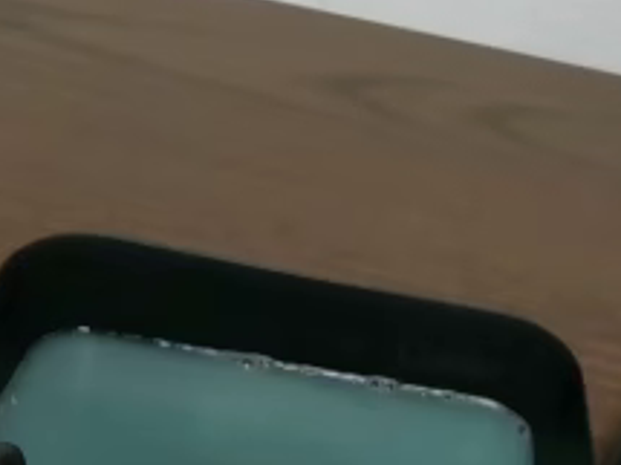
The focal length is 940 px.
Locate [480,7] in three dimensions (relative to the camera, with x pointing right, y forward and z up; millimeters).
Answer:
(110, 588, 145)

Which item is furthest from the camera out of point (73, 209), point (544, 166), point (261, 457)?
point (544, 166)

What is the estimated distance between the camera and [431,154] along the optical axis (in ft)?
1.578

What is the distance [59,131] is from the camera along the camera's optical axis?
45.3 cm

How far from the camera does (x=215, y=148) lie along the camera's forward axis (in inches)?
18.05

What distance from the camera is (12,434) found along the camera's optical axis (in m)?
0.299

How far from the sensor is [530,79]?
0.574 metres

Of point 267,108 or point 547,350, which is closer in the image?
point 547,350

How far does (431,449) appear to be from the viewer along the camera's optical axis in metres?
0.315

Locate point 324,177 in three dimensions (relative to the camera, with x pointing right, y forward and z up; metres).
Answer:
(0.008, 0.452, 0.027)

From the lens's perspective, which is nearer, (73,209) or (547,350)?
(547,350)

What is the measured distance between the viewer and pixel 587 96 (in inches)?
22.31

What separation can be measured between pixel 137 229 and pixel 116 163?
5.2 cm

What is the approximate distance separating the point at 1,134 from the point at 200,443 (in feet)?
0.683

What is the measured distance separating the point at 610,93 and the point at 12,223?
0.365 meters

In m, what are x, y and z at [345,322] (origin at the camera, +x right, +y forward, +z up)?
(0.013, 0.333, -0.031)

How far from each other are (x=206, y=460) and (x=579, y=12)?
1.320ft

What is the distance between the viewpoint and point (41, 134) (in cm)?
44.9

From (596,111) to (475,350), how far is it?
27.1cm

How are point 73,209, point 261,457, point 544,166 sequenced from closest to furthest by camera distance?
point 261,457 < point 73,209 < point 544,166

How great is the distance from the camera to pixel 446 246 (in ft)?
1.371

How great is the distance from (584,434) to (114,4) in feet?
1.316
